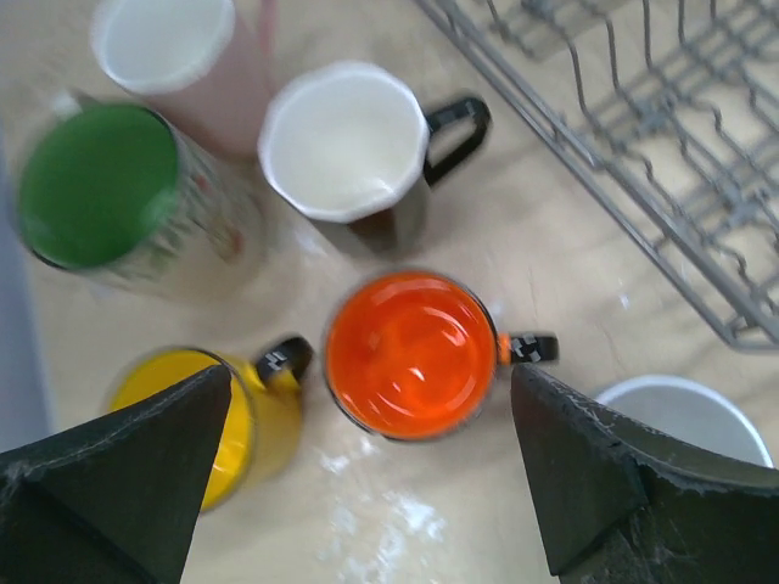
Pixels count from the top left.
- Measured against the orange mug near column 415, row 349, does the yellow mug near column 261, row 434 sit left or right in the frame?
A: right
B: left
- B
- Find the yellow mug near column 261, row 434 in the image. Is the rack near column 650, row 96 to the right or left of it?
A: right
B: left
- A
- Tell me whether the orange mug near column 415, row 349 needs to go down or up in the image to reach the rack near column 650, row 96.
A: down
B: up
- B
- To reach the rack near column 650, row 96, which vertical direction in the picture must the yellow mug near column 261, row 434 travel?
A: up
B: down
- A
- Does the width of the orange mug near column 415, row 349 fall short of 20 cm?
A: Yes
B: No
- A
